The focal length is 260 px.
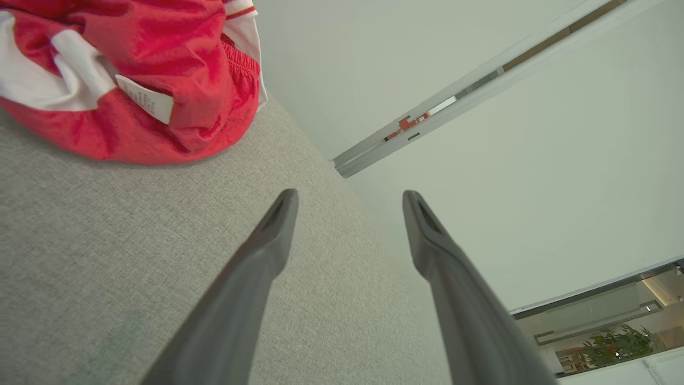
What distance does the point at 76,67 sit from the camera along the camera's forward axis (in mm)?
140

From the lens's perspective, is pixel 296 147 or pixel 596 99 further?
pixel 596 99

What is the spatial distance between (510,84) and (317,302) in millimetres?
695

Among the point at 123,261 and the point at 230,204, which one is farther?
the point at 230,204

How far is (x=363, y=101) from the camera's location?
2.312 ft

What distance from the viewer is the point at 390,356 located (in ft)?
1.051

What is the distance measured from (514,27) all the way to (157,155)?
739mm

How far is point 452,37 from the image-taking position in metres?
0.605

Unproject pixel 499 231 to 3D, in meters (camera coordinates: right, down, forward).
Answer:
(0.544, 0.170, 0.896)

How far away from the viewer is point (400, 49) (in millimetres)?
629

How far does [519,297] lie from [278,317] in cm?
123.1

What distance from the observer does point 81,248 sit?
0.139 metres

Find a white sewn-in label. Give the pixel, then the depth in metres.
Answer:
(146, 99), 0.157 metres

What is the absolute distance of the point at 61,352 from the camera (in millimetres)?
116

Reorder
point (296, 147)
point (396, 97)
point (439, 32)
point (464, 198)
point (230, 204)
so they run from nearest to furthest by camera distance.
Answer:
1. point (230, 204)
2. point (296, 147)
3. point (439, 32)
4. point (396, 97)
5. point (464, 198)

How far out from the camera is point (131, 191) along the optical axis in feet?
0.566

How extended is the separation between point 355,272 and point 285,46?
574 millimetres

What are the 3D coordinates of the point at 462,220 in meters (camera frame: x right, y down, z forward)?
(0.407, 0.126, 0.881)
